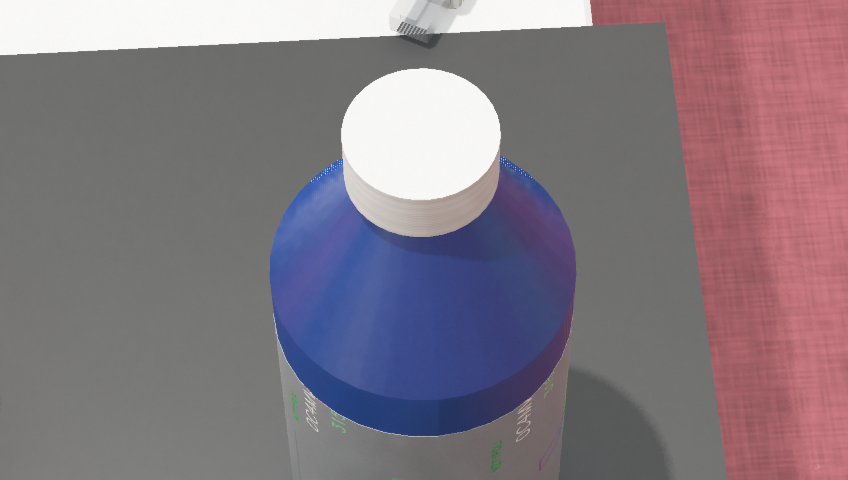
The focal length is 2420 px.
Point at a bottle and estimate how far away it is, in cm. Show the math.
Position in the image: (423, 298)
Endpoints: (270, 274), (575, 274)
Size in pixels = 575 - 270 = 305 px
Physical size ≈ 6.2 cm
Depth = focal length × physical size / size in pixels = 2420 × 6.2 / 305 = 49.2 cm
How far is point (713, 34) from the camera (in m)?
1.42
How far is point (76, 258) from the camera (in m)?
0.63
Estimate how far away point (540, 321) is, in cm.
48.4
